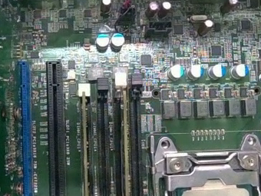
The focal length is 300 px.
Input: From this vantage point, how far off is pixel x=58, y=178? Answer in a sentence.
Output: Its depth is about 18.1 cm.
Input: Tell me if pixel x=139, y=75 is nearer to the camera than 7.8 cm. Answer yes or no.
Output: no
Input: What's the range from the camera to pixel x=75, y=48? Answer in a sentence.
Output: The camera is 19.0 cm from pixel x=75, y=48.
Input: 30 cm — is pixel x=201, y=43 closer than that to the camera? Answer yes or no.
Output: yes
